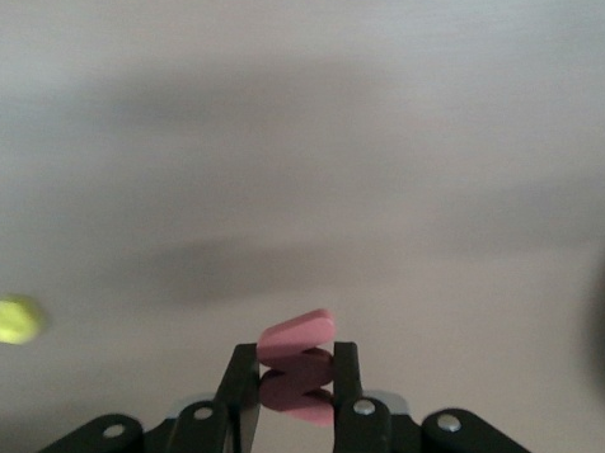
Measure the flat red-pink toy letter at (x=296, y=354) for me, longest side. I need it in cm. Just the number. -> 3.2
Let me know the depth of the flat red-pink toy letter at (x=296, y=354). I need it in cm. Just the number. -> 14.6
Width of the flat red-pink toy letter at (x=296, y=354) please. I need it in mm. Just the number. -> 20
